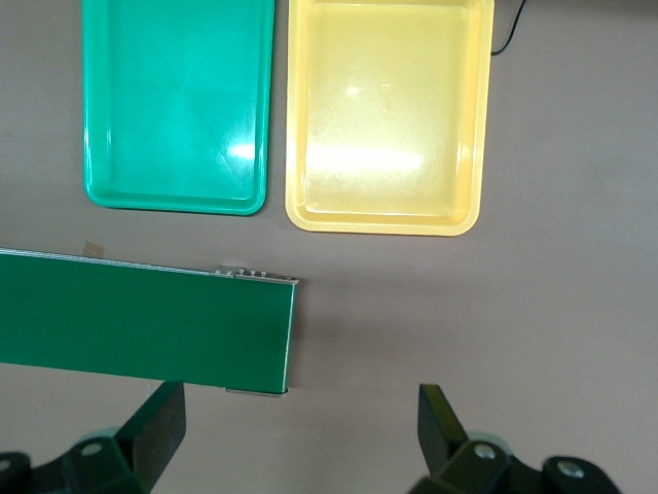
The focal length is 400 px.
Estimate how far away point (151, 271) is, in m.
0.514
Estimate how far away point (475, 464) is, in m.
0.099
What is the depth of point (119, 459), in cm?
10.4
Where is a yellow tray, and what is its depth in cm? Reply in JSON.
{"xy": [389, 74], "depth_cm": 54.9}
